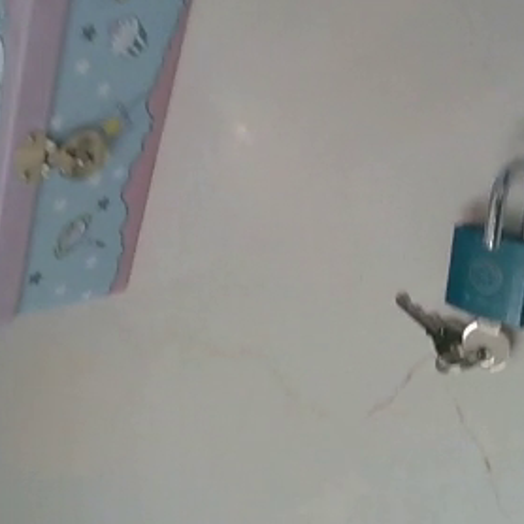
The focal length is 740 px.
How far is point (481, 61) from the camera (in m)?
0.214
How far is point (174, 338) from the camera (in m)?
0.332
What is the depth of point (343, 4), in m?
0.249
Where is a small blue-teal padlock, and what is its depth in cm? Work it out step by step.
Pixel: (492, 285)
Endpoints: (487, 319), (509, 164)
Size in pixels = √((509 - 487)² + (319 - 164)²) = 157 px
True size ≈ 4.4 cm
Depth = focal length · true size / size in pixels = 740 · 4.4 / 157 = 20.7 cm
